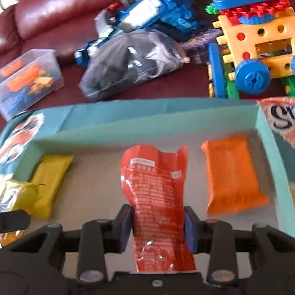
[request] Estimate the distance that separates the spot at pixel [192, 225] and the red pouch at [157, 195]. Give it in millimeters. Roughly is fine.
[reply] I get 43 mm.
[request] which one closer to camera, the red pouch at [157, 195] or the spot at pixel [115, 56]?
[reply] The red pouch at [157, 195], I think.
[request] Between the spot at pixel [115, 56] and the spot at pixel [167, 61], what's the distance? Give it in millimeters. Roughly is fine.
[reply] Around 135 mm.
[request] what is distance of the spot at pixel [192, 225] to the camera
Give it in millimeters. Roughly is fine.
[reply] Maybe 95 mm.
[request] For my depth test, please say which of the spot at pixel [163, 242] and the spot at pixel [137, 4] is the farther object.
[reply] The spot at pixel [137, 4] is further.
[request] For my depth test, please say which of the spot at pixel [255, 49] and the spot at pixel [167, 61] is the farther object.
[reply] Looks like the spot at pixel [167, 61].
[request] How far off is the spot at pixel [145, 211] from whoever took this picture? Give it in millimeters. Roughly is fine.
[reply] Roughly 128 mm from the viewpoint.
